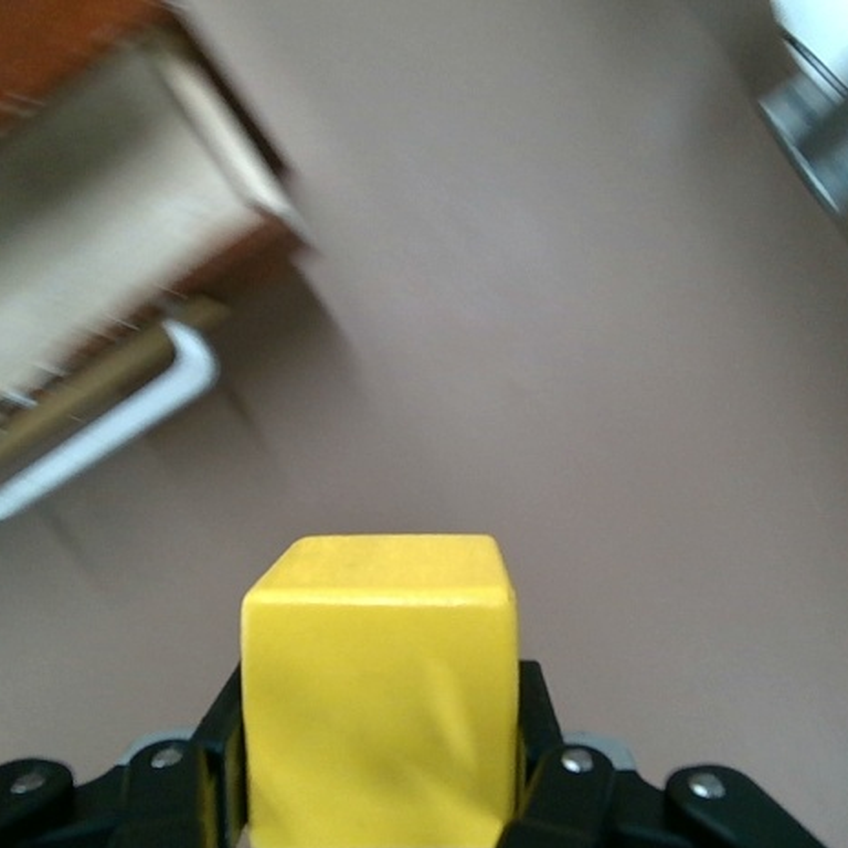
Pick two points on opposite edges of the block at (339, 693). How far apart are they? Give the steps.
True span ≈ 5.1 cm
Opposite edges: (243, 693), (516, 693)
Span in the image = 516 - 243 = 273 px
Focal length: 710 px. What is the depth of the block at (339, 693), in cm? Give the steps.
Depth = focal length * true span / span in the image = 710 * 5.1 / 273 = 13.3 cm
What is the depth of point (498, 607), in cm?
13.0
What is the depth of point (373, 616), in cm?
13.0
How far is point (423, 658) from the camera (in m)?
0.130
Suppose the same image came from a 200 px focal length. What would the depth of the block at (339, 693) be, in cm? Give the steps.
Depth = focal length * true span / span in the image = 200 * 5.1 / 273 = 3.7 cm
